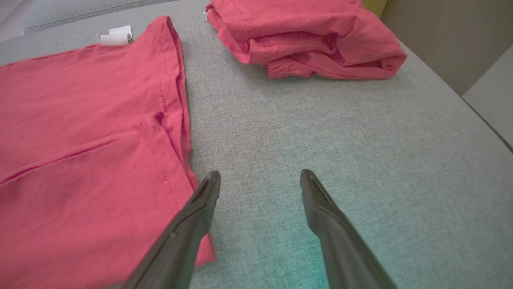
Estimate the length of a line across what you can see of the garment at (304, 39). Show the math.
Real size ≈ 15.3 cm
Edges: (220, 39), (396, 39)
Apparent size = 396 - 220 = 176 px
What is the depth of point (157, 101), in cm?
15.6
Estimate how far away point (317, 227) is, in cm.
8.2
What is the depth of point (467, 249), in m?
0.111
